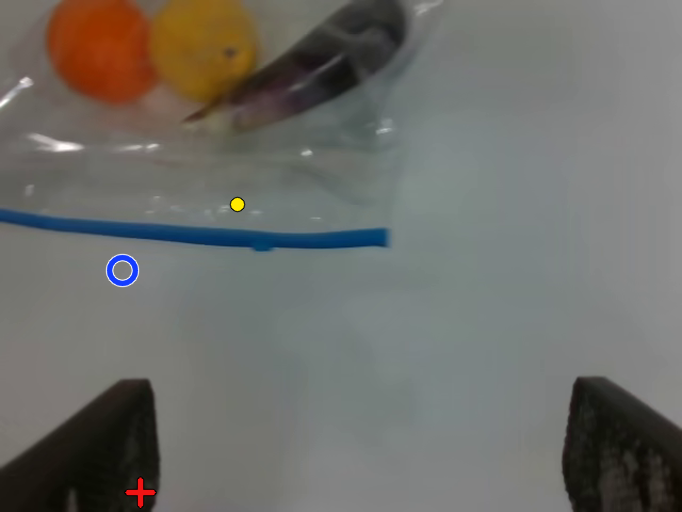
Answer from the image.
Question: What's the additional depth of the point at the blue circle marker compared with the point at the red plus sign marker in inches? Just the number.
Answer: 14

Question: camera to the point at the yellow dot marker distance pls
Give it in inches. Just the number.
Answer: 18

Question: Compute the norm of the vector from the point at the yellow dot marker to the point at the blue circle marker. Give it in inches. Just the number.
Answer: 4

